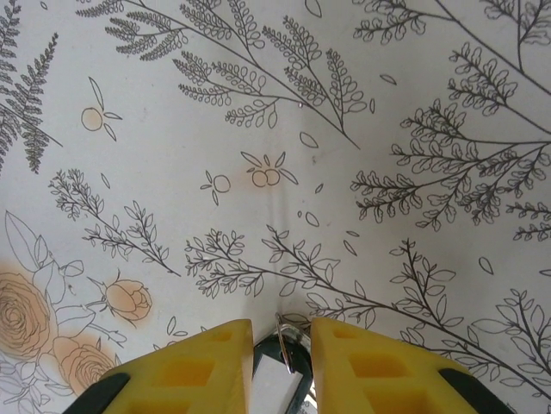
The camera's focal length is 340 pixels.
what is distance of the dark key located at 280,366 to the camera
~11.2 cm
How far does pixel 123,59 lie from the point of view of this shot?
~10.9 cm
Has pixel 6,294 got more than 19 cm of space between it and the camera? (Y/N)
N
How much greater is the camera distance to pixel 46,291 than to pixel 340,147?
~3.4 cm
What's the camera's distance to pixel 289,311?
~10.8 cm
What's the camera's distance to pixel 452,76?
~8.8 cm
how far apart pixel 498,363 and the dark key located at 280,366
~6.6 cm
